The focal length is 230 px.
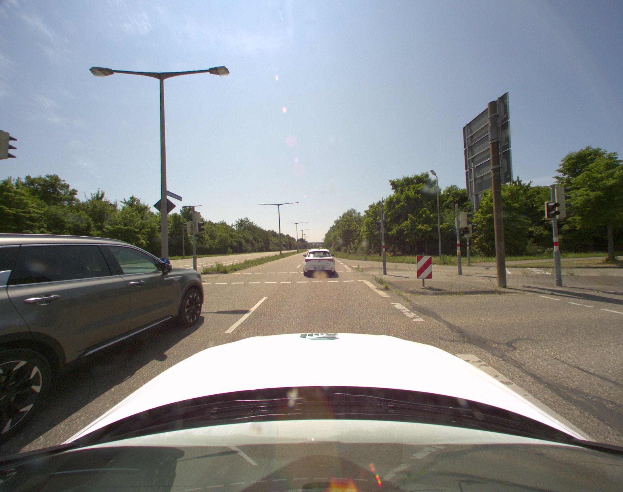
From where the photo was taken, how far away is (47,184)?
3250 centimetres

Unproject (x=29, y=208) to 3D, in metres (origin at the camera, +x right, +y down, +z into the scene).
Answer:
(-30.70, -3.78, 25.02)

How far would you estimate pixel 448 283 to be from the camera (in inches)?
333

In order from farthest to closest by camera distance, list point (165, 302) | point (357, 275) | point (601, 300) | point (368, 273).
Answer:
point (368, 273) > point (357, 275) > point (601, 300) > point (165, 302)

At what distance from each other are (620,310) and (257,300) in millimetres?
8449

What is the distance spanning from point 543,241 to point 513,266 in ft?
53.3

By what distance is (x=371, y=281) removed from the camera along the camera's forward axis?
10.1 metres

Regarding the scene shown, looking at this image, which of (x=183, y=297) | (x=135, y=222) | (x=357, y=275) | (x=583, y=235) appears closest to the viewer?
(x=183, y=297)

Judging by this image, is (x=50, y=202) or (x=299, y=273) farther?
(x=50, y=202)

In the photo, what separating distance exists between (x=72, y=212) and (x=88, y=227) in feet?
18.7

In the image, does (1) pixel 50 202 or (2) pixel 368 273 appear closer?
(2) pixel 368 273

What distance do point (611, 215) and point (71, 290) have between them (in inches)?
957

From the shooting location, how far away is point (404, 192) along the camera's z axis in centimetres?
2951

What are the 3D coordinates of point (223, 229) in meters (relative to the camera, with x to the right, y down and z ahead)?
(-27.40, -4.31, 68.91)

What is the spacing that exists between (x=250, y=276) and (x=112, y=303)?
9970mm

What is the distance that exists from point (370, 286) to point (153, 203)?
367 inches

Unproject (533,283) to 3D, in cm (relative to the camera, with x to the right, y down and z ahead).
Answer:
(806, 143, 862)

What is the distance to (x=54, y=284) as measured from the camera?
227cm

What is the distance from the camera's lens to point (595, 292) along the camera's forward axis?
6988 mm

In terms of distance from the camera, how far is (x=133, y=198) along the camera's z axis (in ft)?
147

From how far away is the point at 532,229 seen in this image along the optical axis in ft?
83.7

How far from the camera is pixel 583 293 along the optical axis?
688cm

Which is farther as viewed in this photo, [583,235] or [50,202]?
[50,202]
